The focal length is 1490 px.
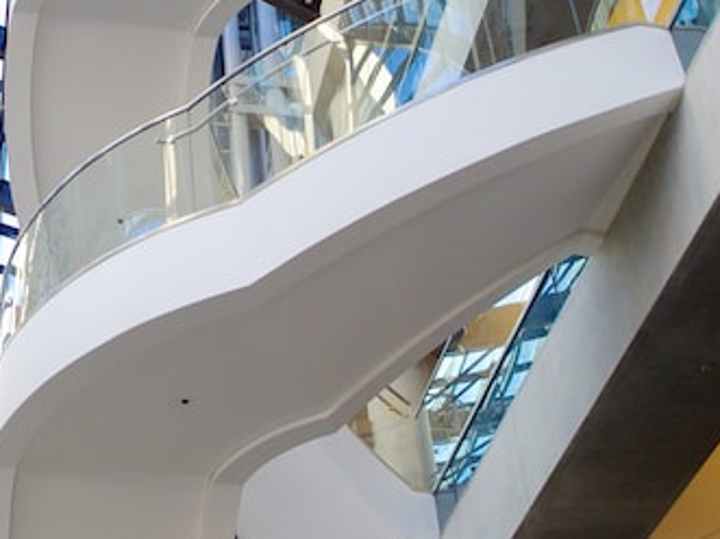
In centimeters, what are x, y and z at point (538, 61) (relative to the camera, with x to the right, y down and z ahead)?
(93, -110, 797)

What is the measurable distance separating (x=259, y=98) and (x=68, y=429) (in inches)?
88.1

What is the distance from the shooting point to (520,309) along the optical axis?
11.8 metres

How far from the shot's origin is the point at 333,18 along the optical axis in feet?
28.5

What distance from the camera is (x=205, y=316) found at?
26.4 ft

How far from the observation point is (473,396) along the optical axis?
12.1 metres

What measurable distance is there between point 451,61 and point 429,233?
94 centimetres

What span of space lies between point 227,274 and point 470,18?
6.32 ft

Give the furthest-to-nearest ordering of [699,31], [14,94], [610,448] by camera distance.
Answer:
[14,94] → [610,448] → [699,31]

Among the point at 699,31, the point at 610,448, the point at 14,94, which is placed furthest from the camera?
the point at 14,94

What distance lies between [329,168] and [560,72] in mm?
1304

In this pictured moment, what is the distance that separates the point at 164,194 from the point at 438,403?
4921mm

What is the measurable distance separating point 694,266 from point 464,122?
1387mm

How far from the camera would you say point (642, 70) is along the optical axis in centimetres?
787

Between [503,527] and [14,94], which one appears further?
[14,94]

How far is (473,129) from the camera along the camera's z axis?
25.7 feet

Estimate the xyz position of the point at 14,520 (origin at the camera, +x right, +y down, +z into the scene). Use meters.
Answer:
(-2.13, 1.55, 9.07)

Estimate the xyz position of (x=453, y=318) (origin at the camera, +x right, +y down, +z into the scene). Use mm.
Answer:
(545, 289, 8973)

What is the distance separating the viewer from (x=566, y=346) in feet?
31.6

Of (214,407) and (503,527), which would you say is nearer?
(214,407)

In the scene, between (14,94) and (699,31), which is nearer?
(699,31)

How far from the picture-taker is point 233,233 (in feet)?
26.5

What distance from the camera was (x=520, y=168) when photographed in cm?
794
